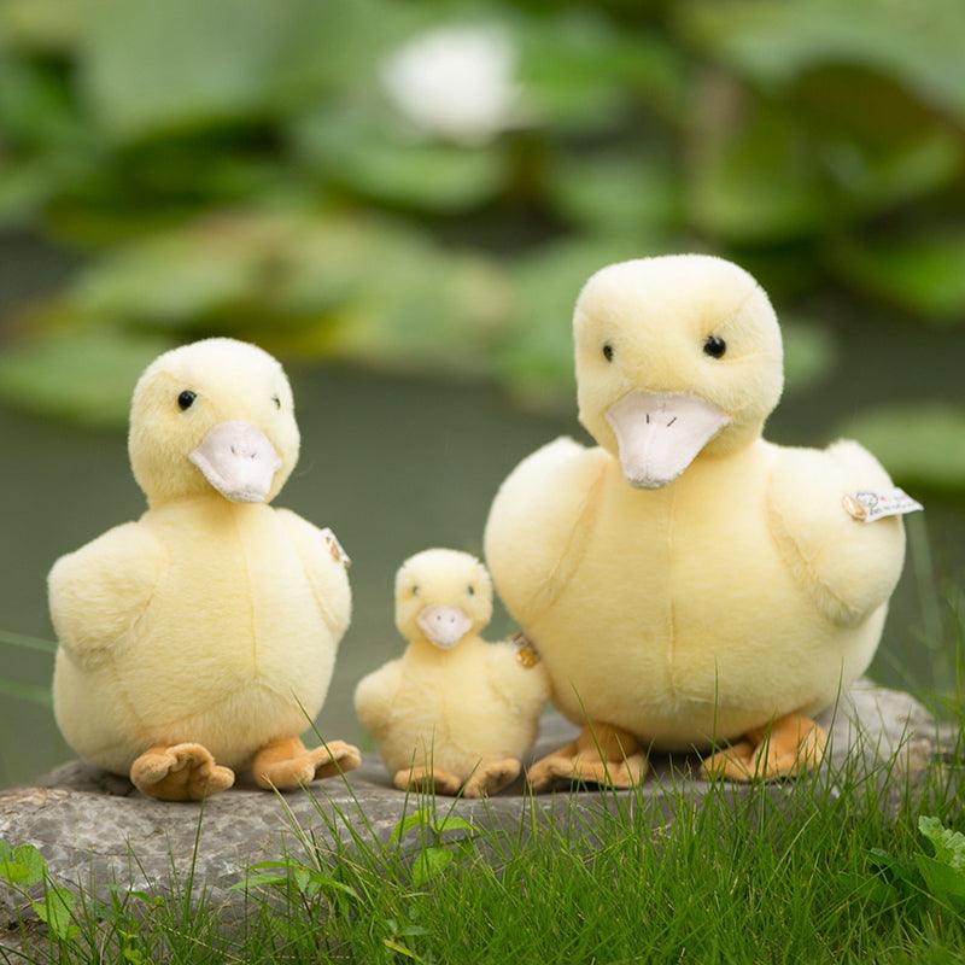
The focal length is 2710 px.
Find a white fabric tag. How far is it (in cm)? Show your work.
Pixel: (879, 504)
Edge pixels: (844, 507), (920, 503)
Span in the image = sqrt((920 - 844)^2 + (507 - 503)^2) = 76 px
Actual span: about 4.2 cm
Distance = focal length * actual span / span in the image = 2710 * 4.2 / 76 = 149.8 cm
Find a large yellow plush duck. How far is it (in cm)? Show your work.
Pixel: (688, 537)
Edge pixels: (662, 258), (709, 772)
Span in the image = sqrt((709 - 662)^2 + (772 - 258)^2) = 516 px
Actual span: about 28.2 cm
Distance = focal length * actual span / span in the image = 2710 * 28.2 / 516 = 148.1 cm
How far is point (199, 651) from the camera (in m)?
1.448
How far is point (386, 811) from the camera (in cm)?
144.7
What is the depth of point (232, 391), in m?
1.452
